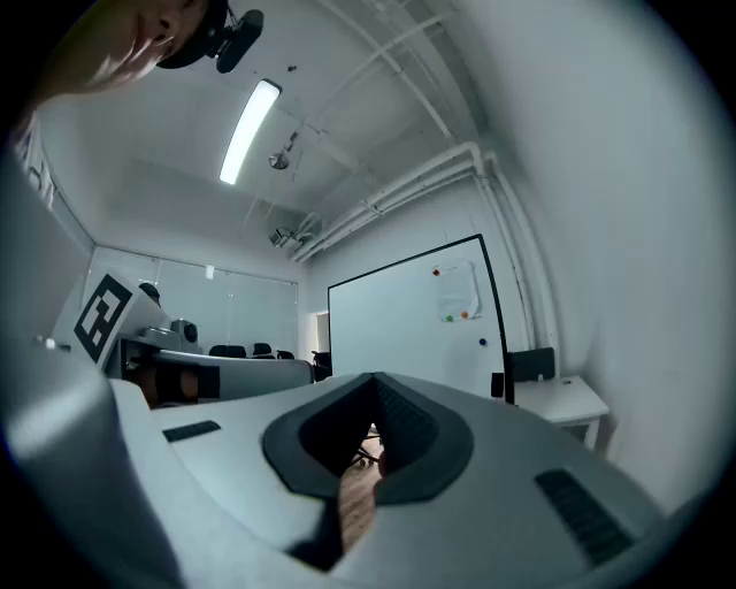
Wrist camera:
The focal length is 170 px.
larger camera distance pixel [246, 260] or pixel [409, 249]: pixel [246, 260]
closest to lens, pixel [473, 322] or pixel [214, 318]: pixel [473, 322]
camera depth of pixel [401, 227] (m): 2.09
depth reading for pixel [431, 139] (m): 1.70
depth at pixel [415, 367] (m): 0.88
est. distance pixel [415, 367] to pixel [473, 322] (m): 0.38
